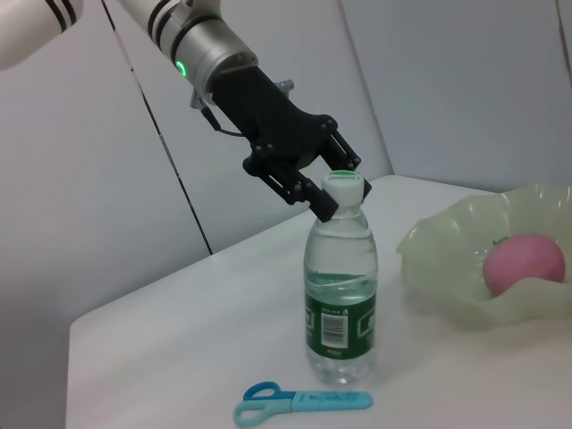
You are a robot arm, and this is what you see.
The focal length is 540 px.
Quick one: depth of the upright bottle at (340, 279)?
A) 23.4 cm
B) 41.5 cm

B

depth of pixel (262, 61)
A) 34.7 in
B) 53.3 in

A

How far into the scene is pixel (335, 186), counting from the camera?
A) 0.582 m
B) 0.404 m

B

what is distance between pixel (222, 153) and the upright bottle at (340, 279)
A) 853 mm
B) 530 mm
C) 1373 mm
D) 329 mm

B

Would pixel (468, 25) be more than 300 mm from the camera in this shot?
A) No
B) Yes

B

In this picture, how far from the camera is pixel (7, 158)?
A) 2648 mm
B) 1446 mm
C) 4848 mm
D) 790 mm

D

